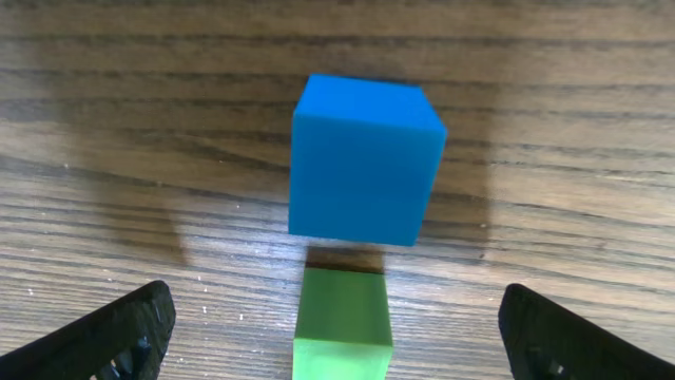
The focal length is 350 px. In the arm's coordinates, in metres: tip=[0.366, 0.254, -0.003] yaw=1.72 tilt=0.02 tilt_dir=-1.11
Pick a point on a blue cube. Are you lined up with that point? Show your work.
Blue cube: at (363, 158)
Where the gripper would land: (336, 299)
Gap right in the image ≈ 0.004 m
Gap up in the image ≈ 0.050 m
Image right, in the arm's axes = (cos(yaw), sin(yaw)) = (cos(1.72), sin(1.72)) = (-0.149, 0.989)
Image up, in the arm's axes = (-sin(yaw), cos(yaw)) = (-0.989, -0.149)
Move = gap right × image right + gap up × image up = 0.004 × (-0.149, 0.989) + 0.050 × (-0.989, -0.149) = (-0.050, -0.003) m
Target = tip + move = (0.366, 0.254) + (-0.050, -0.003) = (0.316, 0.251) m
Length of the move = √((-0.050)² + (-0.003)²) = 0.050 m
Lined up (within 0.02 m)? 0.050 ≥ 0.02, so no
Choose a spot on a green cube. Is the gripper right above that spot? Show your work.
Green cube: at (343, 323)
Where the gripper would land: (336, 299)
Gap right in the image ≈ 0.002 m
Gap up in the image ≈ -0.001 m
Image right, in the arm's axes = (cos(yaw), sin(yaw)) = (cos(1.72), sin(1.72)) = (-0.149, 0.989)
Image up, in the arm's axes = (-sin(yaw), cos(yaw)) = (-0.989, -0.149)
Move = gap right × image right + gap up × image up = 0.002 × (-0.149, 0.989) + (-0.001) × (-0.989, -0.149) = (0.001, 0.002) m
Target = tip + move = (0.366, 0.254) + (0.001, 0.002) = (0.367, 0.256) m
Length of the move = √(0.001² + 0.002²) = 0.002 m
Lined up (within 0.02 m)? 0.002 < 0.02, so yes
